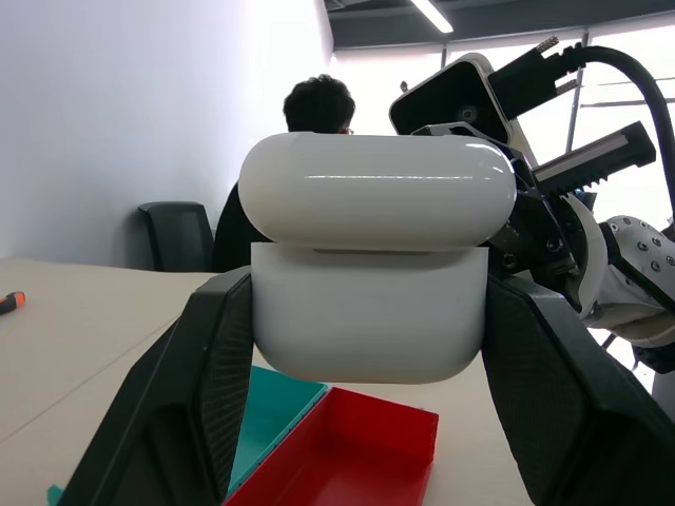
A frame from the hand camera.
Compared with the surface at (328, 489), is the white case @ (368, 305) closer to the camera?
yes
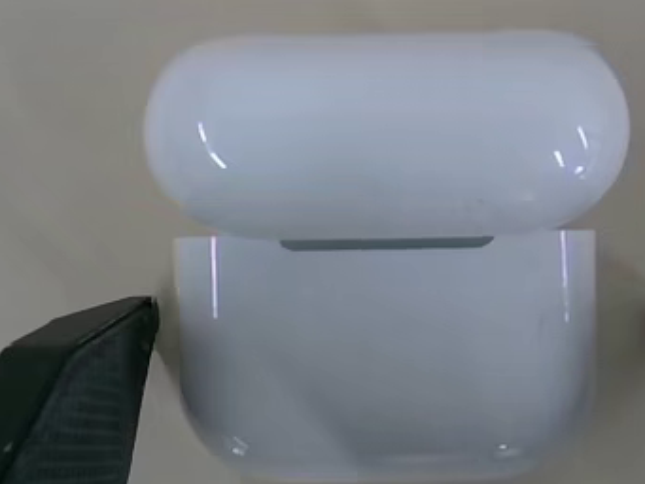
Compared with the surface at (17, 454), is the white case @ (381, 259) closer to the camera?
no
